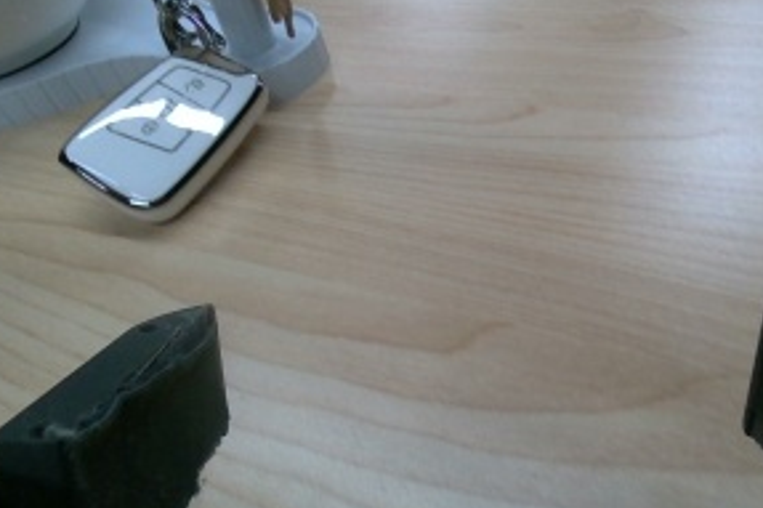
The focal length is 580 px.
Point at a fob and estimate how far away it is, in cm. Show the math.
Position in the image: (158, 142)
Opposite edges: (107, 193), (235, 65)
Apparent size = sqrt((235 - 107)^2 + (193 - 65)^2) = 181 px
Real size ≈ 6.3 cm
Depth = focal length * real size / apparent size = 580 * 6.3 / 181 = 20.2 cm
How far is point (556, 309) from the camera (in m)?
0.153
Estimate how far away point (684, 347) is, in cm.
14.1
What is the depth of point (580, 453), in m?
0.128
